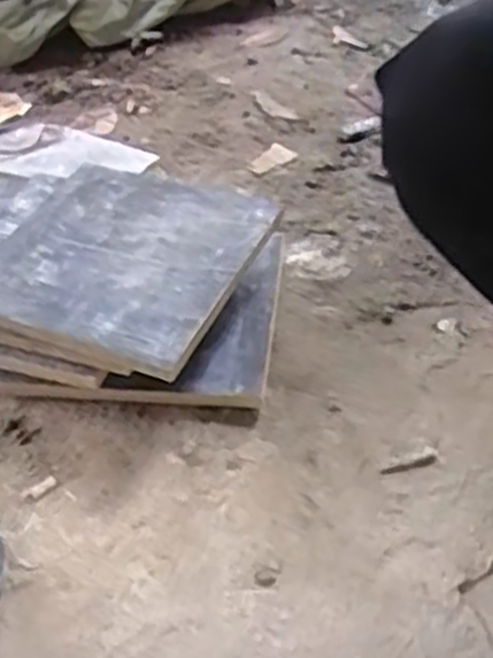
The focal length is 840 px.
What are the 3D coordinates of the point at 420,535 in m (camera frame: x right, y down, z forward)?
(0.135, 0.162, 0.686)

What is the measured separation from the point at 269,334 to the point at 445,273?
225 mm

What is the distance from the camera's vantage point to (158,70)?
1.27m

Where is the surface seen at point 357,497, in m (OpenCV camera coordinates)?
(0.091, 0.138, 0.713)

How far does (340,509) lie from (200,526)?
0.378 feet

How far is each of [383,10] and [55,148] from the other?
64.1 cm

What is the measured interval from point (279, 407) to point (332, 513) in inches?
4.58

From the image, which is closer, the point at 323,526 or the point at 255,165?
the point at 323,526

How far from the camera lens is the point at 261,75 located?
4.086 ft

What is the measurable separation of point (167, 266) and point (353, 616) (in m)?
0.34

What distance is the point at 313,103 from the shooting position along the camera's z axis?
3.870ft

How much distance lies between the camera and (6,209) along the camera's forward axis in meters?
0.91

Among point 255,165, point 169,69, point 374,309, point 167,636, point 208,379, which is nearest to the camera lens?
point 167,636

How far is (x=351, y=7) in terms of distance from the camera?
1447 mm

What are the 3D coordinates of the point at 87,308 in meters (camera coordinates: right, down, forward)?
(-0.145, -0.019, 0.757)

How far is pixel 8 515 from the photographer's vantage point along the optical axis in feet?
2.34

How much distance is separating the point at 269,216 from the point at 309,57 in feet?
1.85

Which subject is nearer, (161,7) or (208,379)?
(208,379)

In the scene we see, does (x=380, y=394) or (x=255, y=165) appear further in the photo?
(x=255, y=165)

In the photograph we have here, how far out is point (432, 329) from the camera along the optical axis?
33.20 inches

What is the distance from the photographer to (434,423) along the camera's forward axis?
757 millimetres

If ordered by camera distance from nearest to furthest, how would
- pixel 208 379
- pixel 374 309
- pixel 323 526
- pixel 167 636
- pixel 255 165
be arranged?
pixel 167 636 < pixel 323 526 < pixel 208 379 < pixel 374 309 < pixel 255 165

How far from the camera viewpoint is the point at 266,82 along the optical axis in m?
1.24
